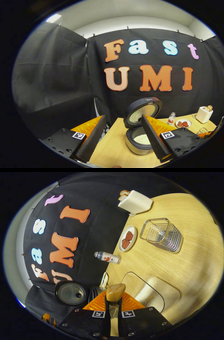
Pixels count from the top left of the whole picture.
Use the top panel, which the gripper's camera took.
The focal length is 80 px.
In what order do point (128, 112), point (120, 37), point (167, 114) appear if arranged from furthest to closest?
1. point (120, 37)
2. point (167, 114)
3. point (128, 112)

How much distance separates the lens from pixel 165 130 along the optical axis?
0.212ft

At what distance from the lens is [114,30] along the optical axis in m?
0.800

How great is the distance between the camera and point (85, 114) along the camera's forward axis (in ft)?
2.598

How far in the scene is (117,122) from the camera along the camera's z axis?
0.705m

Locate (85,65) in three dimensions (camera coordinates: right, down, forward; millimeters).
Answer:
(-361, -272, 933)

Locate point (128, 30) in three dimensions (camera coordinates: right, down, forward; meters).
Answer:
(0.186, -0.793, 0.717)

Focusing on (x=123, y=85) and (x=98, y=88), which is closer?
(x=123, y=85)

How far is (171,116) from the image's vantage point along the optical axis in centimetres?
40.3

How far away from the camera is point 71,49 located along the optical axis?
2.315 feet

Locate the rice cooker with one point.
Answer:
[139, 144]

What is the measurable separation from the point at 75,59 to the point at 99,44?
0.405 metres

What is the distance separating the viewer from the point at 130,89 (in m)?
0.780

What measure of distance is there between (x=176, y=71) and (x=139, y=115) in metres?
0.659

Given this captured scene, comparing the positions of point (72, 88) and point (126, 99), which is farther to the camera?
point (126, 99)

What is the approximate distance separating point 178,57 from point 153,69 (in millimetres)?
365

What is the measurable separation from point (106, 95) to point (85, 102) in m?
0.288

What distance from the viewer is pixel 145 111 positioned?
1.126 feet
